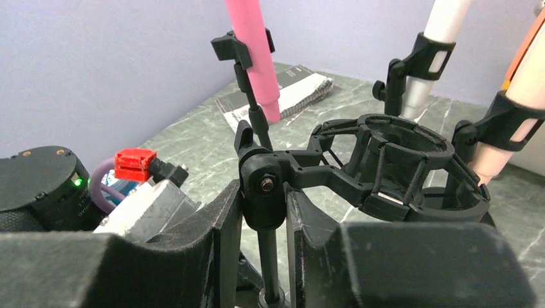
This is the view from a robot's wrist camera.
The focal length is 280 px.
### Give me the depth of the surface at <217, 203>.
approx. 10.9cm

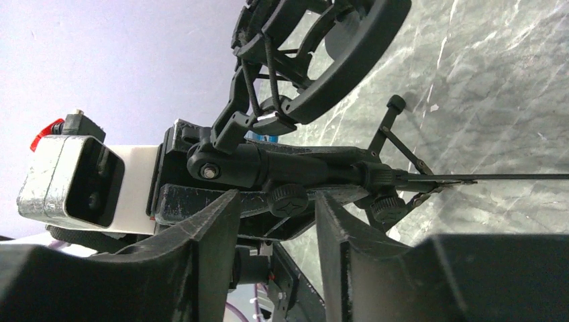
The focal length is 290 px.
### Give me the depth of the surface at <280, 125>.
approx. 10.6cm

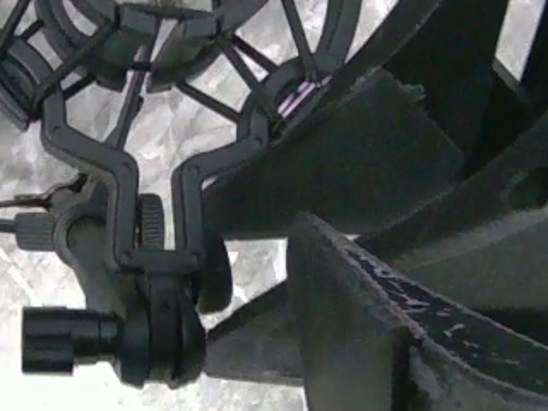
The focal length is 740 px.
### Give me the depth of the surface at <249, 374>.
approx. 17.0cm

